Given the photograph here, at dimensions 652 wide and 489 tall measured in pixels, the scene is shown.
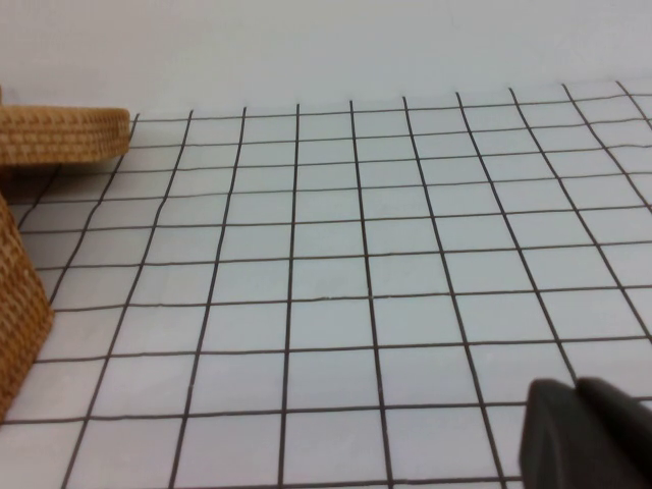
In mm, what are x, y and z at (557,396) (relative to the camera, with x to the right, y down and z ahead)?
(41, 25, 105)

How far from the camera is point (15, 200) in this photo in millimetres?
488

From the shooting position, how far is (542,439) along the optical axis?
3.79 inches

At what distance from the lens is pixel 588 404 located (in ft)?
0.338

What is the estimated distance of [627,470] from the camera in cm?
8.6

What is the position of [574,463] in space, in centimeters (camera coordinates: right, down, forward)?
(3.6, 3.0, 8.7)

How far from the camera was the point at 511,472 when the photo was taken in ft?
0.970

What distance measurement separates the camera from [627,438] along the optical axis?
0.093m

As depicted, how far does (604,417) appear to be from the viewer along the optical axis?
0.099m

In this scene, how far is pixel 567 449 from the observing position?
3.55 inches
